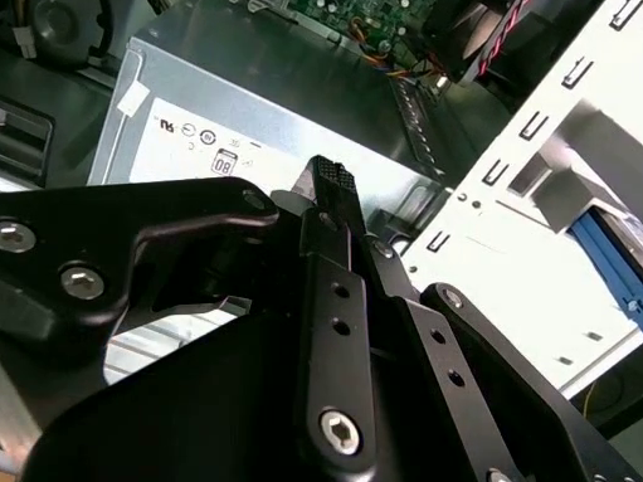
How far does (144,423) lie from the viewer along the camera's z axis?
0.203ft

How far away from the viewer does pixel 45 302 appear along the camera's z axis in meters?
0.064

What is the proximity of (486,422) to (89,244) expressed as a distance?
68 millimetres

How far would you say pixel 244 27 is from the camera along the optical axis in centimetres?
25.2

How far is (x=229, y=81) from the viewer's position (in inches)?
7.50

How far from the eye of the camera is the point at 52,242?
0.073 metres

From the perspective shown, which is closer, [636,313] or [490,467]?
[490,467]

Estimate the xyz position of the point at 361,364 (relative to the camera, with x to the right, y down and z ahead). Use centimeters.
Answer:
(0.6, 1.9, 7.9)

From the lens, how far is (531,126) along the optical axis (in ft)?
0.601

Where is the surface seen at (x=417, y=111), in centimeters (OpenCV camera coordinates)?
(5.4, -7.4, 28.4)

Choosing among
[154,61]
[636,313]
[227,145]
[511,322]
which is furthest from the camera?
[511,322]

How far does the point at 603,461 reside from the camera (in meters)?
0.088

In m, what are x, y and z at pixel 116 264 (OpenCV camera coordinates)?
(-0.032, 0.004, 0.076)

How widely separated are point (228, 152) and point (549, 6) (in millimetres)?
131

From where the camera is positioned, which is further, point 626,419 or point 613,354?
point 626,419

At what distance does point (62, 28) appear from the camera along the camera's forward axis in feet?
1.035

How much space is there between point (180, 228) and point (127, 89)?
0.123m

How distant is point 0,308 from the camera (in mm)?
65

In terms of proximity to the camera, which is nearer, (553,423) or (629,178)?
(553,423)

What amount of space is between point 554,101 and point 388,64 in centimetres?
15.8

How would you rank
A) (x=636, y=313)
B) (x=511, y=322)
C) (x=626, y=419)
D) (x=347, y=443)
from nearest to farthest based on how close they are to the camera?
1. (x=347, y=443)
2. (x=636, y=313)
3. (x=511, y=322)
4. (x=626, y=419)

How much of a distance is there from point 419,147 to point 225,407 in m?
0.190
